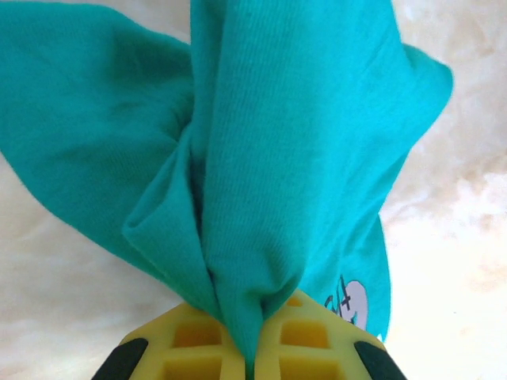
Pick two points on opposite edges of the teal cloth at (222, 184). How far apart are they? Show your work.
Real size ≈ 16.5 cm
Opposite edges: (24, 184), (392, 184)
Size in pixels = 392 − 24 = 368 px
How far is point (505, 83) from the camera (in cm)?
19.5
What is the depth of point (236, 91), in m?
0.06
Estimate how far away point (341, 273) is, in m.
0.14
